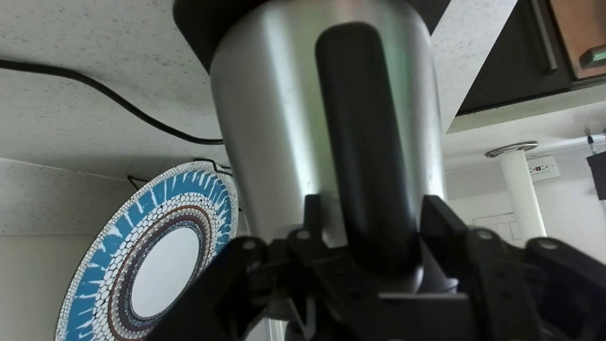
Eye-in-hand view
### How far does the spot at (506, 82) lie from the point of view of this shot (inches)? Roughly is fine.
28 inches.

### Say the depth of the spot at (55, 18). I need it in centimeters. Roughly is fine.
Estimated at 23 centimeters.

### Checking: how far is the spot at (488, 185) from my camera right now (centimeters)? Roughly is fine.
That's 120 centimeters.

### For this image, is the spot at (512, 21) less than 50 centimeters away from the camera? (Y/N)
N

